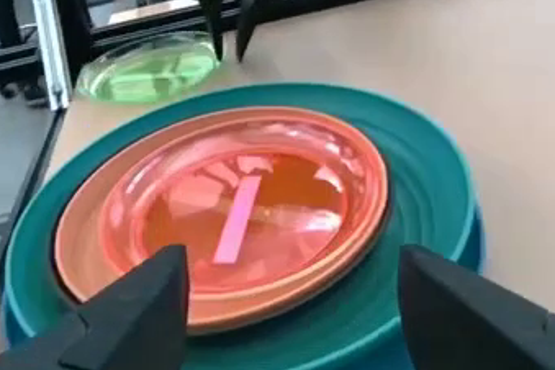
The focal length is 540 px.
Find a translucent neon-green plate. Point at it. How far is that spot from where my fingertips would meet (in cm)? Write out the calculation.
Where the fingertips would meet: at (302, 280), depth ≈ 10.9 cm
Translucent neon-green plate: at (151, 71), depth ≈ 53.0 cm
Ahead = object depth - fingertip depth = 53.0 - 10.9 = 42.1 cm
Right of the fingertips ≈ -10.9 cm
Down from the fingertips ≈ -13.5 cm
Distance = sqrt(ahead^2 + right^2 + down^2) = sqrt(42.1^2 + (-10.9)^2 + (-13.5)^2) = 45.5 cm
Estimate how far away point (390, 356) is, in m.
0.215
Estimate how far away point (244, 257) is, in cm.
26.5
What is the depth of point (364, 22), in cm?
56.2
